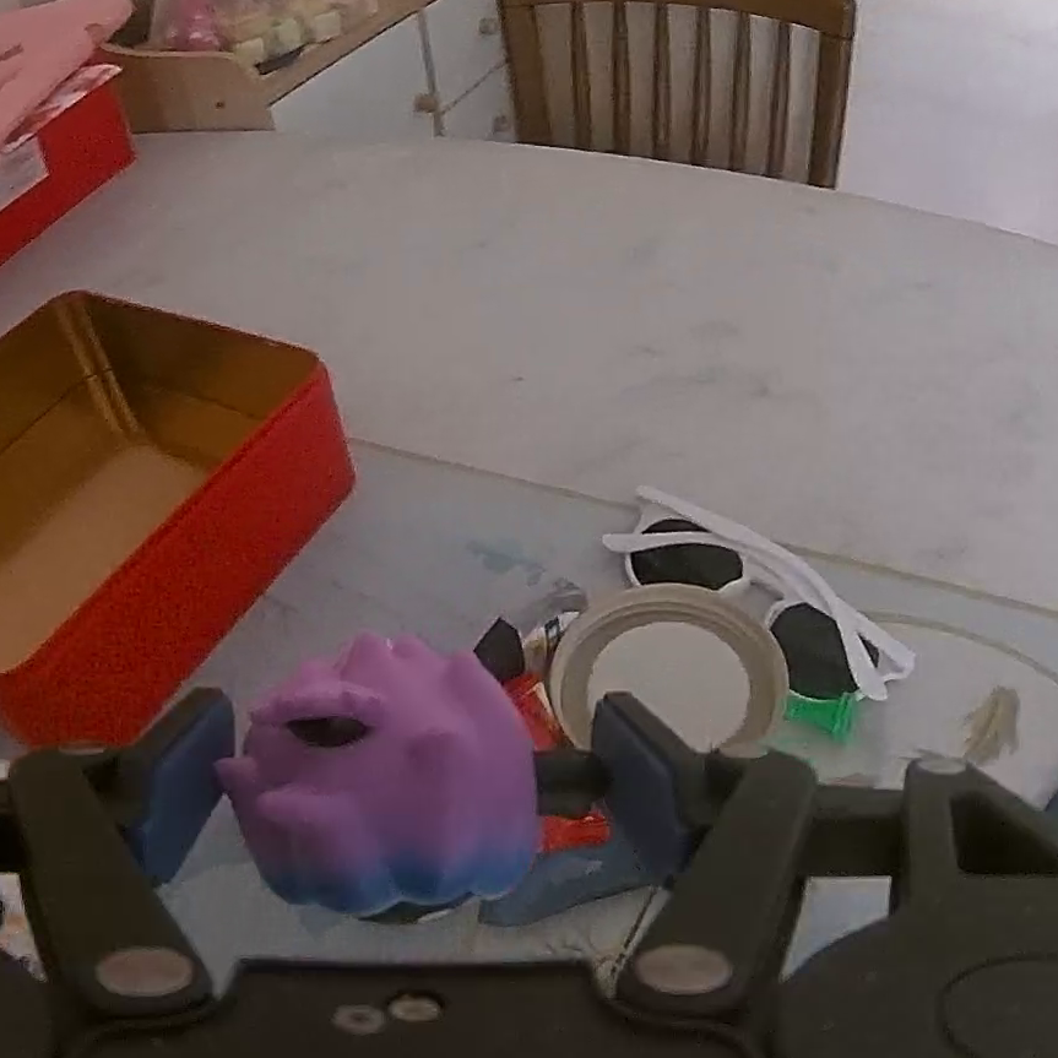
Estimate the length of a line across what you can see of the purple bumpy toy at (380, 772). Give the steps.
True size ≈ 4.3 cm
Edges: (228, 795), (530, 751)
Apparent size = √((530 - 228)² + (795 - 751)²) = 305 px
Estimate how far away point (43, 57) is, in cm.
56.7
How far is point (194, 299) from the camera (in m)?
0.530
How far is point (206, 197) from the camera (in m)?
0.634
